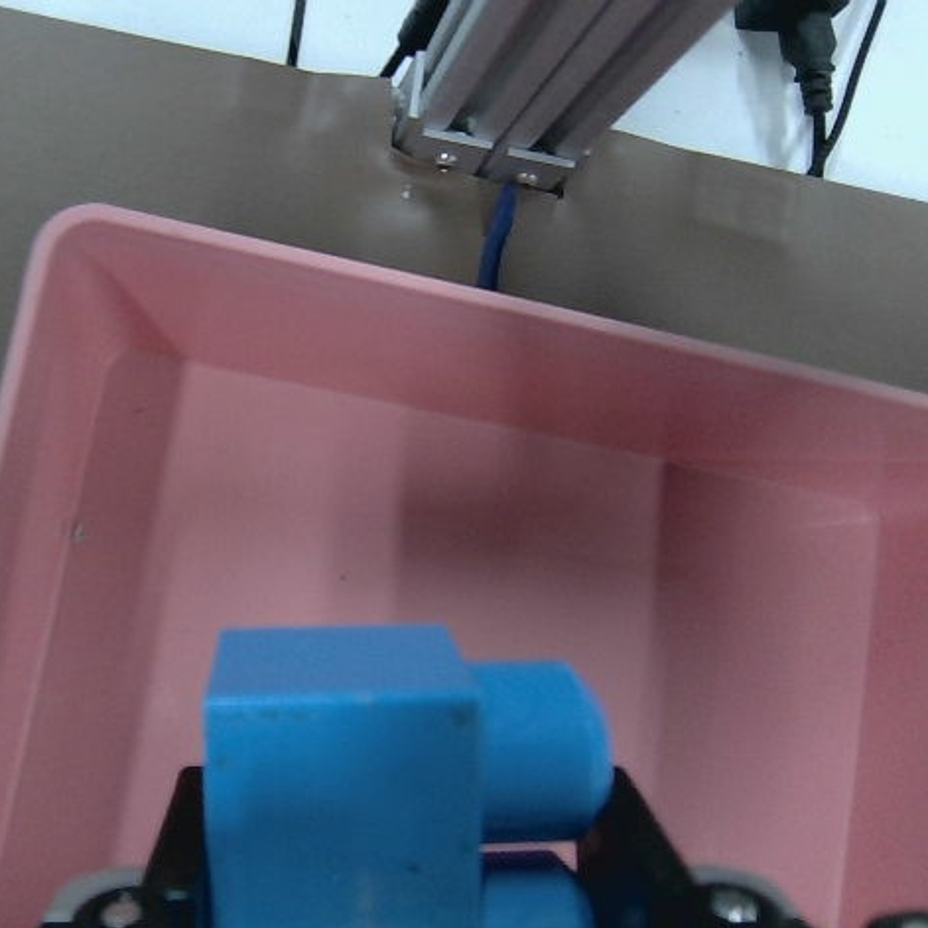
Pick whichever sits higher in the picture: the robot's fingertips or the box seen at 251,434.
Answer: The box seen at 251,434
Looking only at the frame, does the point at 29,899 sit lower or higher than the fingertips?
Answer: Lower
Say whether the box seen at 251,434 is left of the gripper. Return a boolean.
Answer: True
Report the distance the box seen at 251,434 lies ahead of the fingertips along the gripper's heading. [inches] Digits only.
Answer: 6.5
